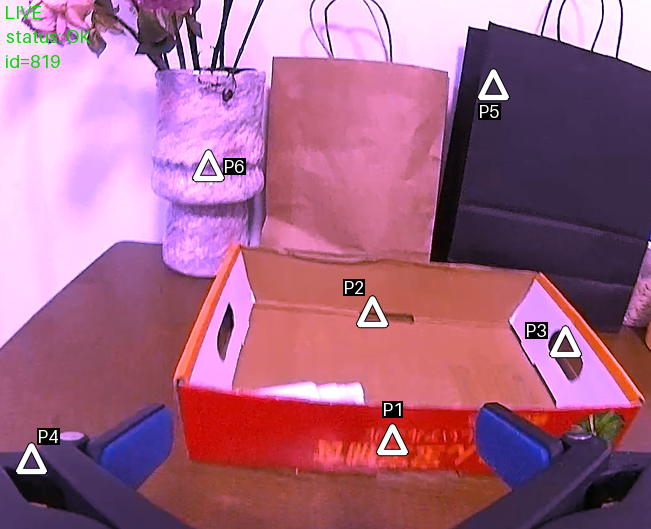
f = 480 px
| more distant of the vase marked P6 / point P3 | The vase marked P6 |
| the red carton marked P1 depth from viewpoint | 28.4 centimetres |
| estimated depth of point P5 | 44.7 centimetres |
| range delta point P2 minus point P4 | 42.5 centimetres |
